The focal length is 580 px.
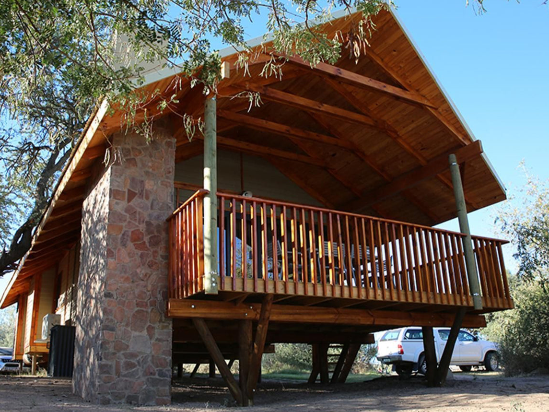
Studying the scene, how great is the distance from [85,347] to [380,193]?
6.58m

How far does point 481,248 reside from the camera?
10144 millimetres

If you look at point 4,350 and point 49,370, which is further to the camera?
point 4,350

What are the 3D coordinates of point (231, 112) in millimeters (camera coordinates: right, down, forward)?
(-731, -1584, 9926)

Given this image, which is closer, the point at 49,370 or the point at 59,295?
the point at 49,370

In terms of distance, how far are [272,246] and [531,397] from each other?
158 inches

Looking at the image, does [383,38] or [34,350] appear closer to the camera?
[383,38]

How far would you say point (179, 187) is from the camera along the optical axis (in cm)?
956

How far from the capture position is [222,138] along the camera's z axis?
11258mm

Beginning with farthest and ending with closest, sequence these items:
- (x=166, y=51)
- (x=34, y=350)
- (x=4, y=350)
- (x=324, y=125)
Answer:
(x=4, y=350) → (x=34, y=350) → (x=324, y=125) → (x=166, y=51)

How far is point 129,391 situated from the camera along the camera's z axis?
24.7 feet

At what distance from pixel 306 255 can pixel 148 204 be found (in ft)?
7.89

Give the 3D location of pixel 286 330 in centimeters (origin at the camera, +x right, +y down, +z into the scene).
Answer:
(22, 230, 1070)

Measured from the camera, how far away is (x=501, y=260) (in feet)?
33.9

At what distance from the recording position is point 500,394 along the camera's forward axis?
812 cm

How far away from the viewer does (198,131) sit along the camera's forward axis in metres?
9.58

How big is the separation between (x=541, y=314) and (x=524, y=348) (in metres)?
0.94

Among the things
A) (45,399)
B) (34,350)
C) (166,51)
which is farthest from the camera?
(34,350)

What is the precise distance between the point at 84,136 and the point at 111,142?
1.39ft

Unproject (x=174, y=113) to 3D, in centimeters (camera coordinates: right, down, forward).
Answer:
(-152, -141, 896)

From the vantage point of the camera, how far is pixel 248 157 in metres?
12.2

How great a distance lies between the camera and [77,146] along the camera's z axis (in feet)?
29.0

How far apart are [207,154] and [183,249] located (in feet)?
4.30
